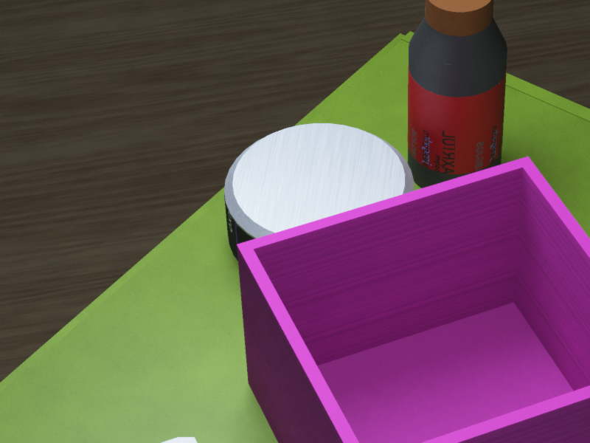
The z-distance from the camera to pixel [133, 250] is 2.4 m.
Out of pixel [498, 186] and pixel [240, 105], closest to the camera is pixel [498, 186].
The bottle @ [455, 91] is at a depth of 0.8 m.
The actual distance between pixel [540, 83] and pixel [318, 168] is close to 1.9 m.
Of pixel [540, 83] and pixel [318, 168], the one in front from the camera's view is pixel [318, 168].
Out of pixel [448, 157] and pixel [290, 72], the one further from the camera is pixel [290, 72].
